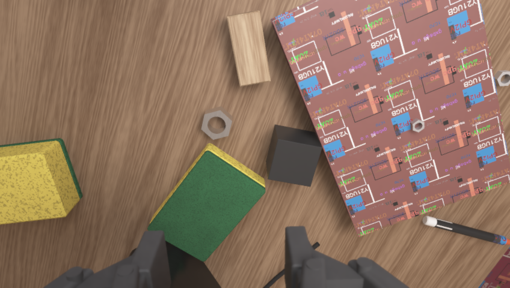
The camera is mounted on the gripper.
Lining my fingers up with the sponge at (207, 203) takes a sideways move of 3.1 centimetres to the left.
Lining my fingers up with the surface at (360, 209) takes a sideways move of 11.4 centimetres to the right.
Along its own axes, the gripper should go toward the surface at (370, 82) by 10.9 centimetres to the right and 2.6 centimetres up.
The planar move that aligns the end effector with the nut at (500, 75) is 23.4 centimetres to the right and 2.5 centimetres up.
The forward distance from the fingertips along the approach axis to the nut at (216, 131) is 20.5 centimetres.
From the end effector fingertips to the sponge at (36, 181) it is 25.9 centimetres.
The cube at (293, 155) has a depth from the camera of 30.6 centimetres.
